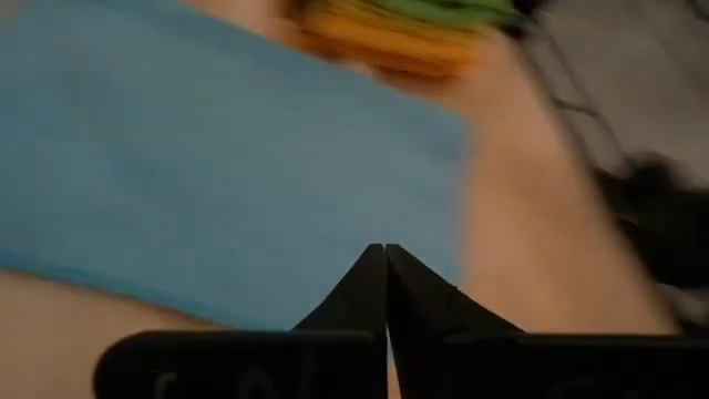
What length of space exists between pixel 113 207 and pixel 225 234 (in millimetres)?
53

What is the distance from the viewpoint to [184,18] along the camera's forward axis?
25.0cm

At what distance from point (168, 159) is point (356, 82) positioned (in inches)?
5.95

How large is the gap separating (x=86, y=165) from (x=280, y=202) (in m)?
0.10

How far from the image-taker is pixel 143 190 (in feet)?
0.59

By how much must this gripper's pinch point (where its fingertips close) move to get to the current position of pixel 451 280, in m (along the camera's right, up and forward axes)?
(0.048, -0.029, 0.112)

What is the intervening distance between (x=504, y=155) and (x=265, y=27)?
220 millimetres

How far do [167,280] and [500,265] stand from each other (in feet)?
0.66

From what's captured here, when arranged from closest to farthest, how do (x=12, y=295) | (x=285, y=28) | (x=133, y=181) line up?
(x=12, y=295) < (x=133, y=181) < (x=285, y=28)

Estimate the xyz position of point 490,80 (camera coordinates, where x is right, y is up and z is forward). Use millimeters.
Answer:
(133, 124, 359)

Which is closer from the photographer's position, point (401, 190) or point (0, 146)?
point (0, 146)

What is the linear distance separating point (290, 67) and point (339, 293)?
0.23m

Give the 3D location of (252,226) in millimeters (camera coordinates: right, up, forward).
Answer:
(-57, -12, 192)

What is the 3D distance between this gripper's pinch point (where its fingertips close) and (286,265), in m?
0.09

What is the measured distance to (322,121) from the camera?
0.25 metres

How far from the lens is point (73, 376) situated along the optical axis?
0.447ft

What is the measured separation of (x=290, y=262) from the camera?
19.0 centimetres

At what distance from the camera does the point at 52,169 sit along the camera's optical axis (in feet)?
0.56

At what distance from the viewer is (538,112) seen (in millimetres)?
361

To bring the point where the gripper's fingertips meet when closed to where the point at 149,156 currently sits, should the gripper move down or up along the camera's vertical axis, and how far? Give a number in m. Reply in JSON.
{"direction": "up", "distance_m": 0.044}

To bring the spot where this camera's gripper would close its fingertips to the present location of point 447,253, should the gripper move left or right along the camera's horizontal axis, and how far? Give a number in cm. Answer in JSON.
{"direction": "right", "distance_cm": 4.7}

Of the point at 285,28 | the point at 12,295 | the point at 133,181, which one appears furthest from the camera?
the point at 285,28

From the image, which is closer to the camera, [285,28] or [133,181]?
[133,181]

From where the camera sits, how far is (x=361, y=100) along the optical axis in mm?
274

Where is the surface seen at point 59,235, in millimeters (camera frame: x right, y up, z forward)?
(-132, -14, 157)

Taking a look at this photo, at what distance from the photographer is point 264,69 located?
0.25 m

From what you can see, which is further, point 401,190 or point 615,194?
point 615,194
